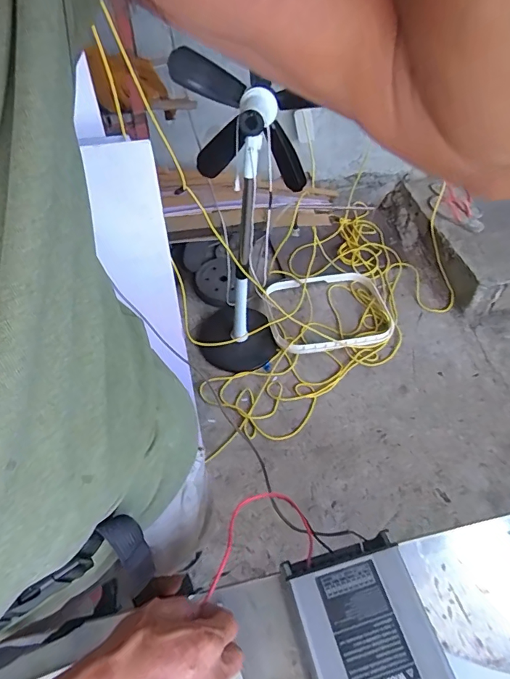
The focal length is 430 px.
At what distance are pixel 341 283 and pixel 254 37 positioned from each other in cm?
157.5

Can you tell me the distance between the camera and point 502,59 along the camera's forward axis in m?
0.130

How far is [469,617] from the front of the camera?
0.424 meters

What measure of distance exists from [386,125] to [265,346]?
4.525 feet

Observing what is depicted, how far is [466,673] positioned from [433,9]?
506 millimetres

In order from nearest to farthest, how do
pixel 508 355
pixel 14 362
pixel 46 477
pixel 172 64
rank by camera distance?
pixel 14 362 < pixel 46 477 < pixel 172 64 < pixel 508 355

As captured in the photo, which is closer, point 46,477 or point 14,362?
point 14,362

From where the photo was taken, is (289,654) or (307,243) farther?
(307,243)

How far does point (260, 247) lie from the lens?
1.407 m

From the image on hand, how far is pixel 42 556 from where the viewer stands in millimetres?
256

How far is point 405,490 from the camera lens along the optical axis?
48.83 inches

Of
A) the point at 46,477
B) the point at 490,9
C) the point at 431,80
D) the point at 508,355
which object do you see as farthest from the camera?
the point at 508,355

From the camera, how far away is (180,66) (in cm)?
92.4

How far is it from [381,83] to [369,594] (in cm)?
40.0

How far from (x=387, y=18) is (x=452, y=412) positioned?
1.418 m

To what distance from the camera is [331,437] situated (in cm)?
135.9

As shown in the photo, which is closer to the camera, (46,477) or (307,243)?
(46,477)

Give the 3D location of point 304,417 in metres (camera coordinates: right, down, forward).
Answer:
(0.157, 0.250, 1.384)

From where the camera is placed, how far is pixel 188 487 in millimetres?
469

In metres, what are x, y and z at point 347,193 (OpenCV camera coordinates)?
(0.395, -0.630, 1.852)

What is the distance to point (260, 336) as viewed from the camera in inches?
61.66

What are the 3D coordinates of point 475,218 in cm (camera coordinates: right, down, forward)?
(86.4, -47.6, 170.5)
